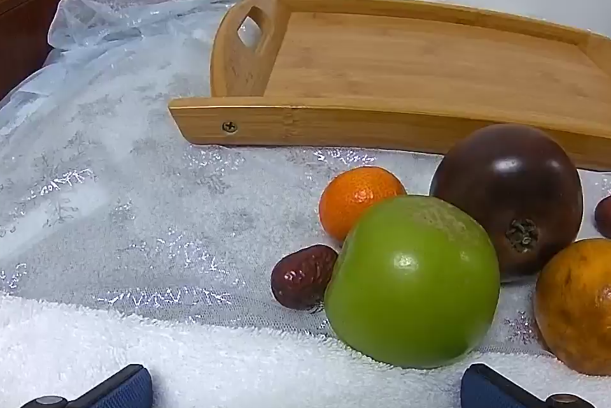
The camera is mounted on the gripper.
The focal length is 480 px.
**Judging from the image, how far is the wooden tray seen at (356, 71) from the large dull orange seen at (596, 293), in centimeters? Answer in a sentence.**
From the wooden tray seen at (356, 71) to the large dull orange seen at (596, 293) it is 22.8 cm.

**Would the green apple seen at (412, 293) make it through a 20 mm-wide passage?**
no

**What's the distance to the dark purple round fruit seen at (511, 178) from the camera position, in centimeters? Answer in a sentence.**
The estimated depth of the dark purple round fruit seen at (511, 178) from the camera is 16.2 cm.

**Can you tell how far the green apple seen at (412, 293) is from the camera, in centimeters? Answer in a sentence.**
From where the picture was taken, the green apple seen at (412, 293) is about 13.4 cm away.

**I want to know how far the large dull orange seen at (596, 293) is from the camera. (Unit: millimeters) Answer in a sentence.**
Seen from the camera, the large dull orange seen at (596, 293) lies at a depth of 140 mm.

